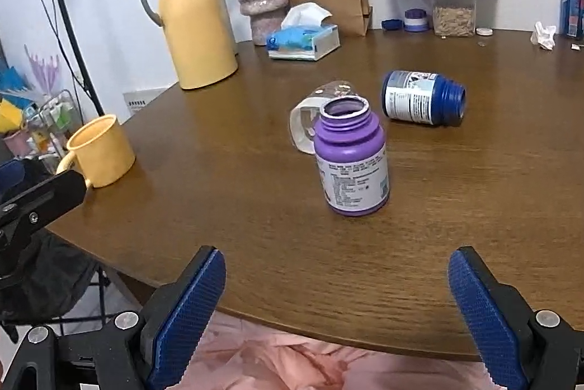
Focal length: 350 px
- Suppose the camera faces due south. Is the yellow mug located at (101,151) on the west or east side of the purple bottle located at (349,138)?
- East
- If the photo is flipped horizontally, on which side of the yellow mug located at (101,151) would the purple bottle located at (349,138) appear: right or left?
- Left
